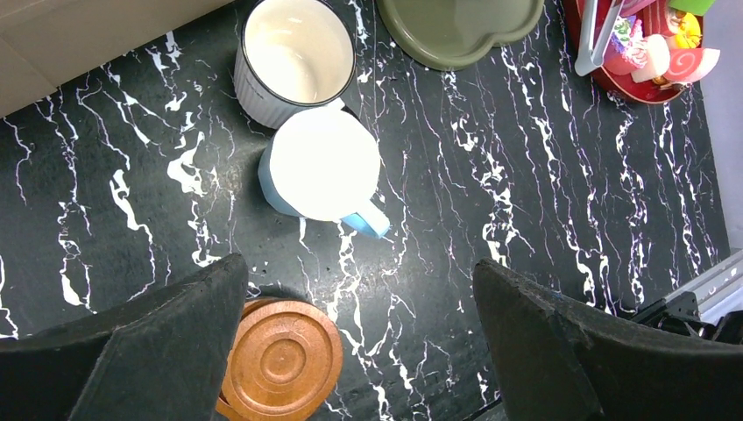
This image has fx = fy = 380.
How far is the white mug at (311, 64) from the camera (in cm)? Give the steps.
Physical size ≈ 9.0 cm
Edges: (235, 64), (354, 64)
Apparent size = 354 − 235 = 119 px
Depth = focal length × physical size ÷ apparent size = 380 × 9.0 ÷ 119 = 28.7 cm
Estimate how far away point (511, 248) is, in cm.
48.5
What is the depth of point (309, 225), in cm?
38.2
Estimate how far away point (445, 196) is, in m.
0.45
